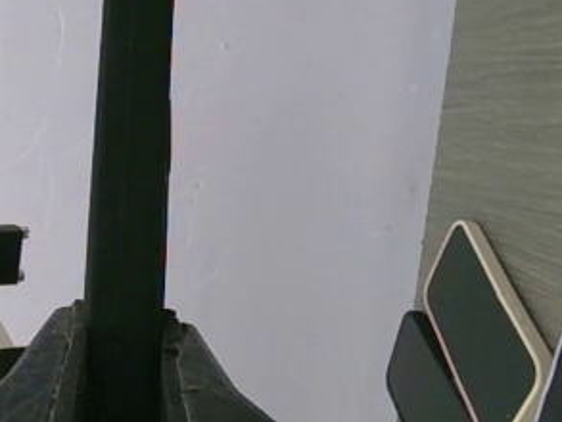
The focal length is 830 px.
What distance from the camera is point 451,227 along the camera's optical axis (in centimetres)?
59.7

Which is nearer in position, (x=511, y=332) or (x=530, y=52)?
(x=511, y=332)

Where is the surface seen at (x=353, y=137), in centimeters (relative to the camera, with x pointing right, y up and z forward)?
(5.9, 6.3, 73.5)

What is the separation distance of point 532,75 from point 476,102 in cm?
7.0

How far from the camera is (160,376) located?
0.376 ft

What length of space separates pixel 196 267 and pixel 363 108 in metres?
0.20

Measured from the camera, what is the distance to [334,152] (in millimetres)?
733

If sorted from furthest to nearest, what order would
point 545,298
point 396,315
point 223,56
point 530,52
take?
1. point 396,315
2. point 223,56
3. point 530,52
4. point 545,298

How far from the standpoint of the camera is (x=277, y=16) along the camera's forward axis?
0.71m

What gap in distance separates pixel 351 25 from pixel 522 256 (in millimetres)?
282

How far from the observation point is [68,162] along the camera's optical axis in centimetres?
68.0

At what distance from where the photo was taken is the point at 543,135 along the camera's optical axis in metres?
0.52

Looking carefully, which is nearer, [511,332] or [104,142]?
[104,142]

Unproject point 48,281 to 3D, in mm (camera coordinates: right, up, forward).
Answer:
(-198, -60, 686)

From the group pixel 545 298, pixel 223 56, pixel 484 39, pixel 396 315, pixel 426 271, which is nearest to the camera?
pixel 545 298

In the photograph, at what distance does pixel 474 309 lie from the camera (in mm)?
556

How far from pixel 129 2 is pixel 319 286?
61.8 centimetres

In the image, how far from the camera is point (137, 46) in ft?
0.44

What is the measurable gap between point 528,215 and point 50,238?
1.229 feet

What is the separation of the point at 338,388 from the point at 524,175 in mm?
301

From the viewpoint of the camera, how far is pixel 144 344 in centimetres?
12.3

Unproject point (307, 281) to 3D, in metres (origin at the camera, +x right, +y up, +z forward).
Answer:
(0.020, -0.062, 0.739)

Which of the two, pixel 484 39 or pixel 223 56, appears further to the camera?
pixel 223 56
